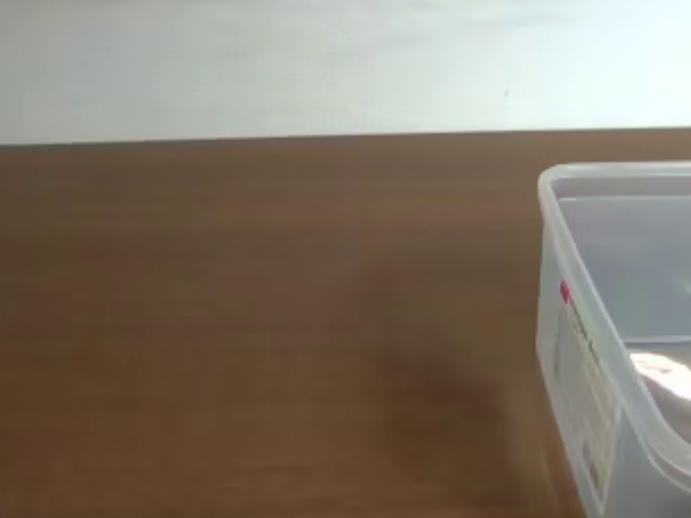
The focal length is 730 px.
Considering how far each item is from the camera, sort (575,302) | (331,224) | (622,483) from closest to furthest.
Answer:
(622,483)
(575,302)
(331,224)

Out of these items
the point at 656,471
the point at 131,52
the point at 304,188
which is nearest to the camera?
the point at 656,471

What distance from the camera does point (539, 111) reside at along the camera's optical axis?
615mm

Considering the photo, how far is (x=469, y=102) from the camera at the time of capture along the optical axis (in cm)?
61.1

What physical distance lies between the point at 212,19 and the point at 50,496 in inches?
15.37

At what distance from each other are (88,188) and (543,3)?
374mm

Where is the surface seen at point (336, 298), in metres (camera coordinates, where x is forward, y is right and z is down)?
(0.425, -0.005, 0.023)

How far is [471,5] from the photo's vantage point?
57.0 cm

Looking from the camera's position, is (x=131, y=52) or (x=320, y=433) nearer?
(x=320, y=433)

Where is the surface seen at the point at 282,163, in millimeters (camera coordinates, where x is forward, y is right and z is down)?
(580, -49, -75)

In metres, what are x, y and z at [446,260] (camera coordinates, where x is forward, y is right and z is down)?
(0.457, 0.064, 0.001)

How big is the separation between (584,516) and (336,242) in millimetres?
243

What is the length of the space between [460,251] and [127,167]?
276mm

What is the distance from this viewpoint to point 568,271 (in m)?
0.275

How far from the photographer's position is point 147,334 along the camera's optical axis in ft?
1.314

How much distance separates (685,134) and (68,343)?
0.509 m

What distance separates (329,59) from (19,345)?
0.327 m

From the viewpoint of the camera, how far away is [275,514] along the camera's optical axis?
298 mm

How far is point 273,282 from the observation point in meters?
0.440

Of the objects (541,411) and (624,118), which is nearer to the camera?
(541,411)

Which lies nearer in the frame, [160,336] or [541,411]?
[541,411]

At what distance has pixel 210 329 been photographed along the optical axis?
40.3 cm

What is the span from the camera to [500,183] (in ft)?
1.780
